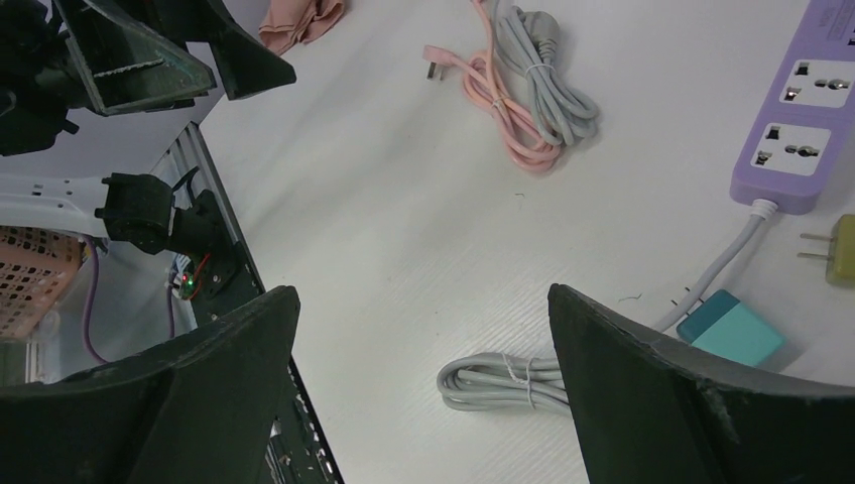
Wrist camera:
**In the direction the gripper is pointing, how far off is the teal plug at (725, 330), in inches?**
Something like 1.9 inches.

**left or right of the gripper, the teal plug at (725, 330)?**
From what I can see, right.

